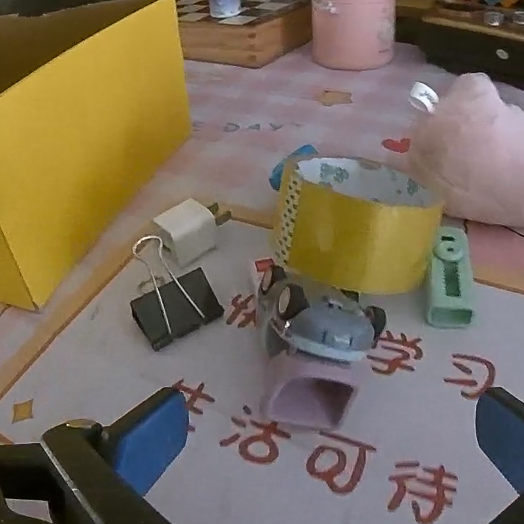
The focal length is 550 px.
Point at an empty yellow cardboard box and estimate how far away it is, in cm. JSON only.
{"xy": [4, 152], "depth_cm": 23.0}
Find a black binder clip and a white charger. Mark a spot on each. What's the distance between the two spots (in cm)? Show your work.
Black binder clip: pixel (176, 303), depth ≈ 26.1 cm
White charger: pixel (185, 233), depth ≈ 29.1 cm
Offset in the image plane ≈ 3.6 cm
Depth offset = 29.1 − 26.1 = 3.0 cm
Total distance = √(offset in the image plane² + depth offset²) = √(3.6² + 3.0²) = 4.7 cm
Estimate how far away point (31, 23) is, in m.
0.384
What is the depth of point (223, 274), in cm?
29.8
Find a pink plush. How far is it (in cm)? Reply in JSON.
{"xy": [489, 163], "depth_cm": 28.6}
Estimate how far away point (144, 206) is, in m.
0.351
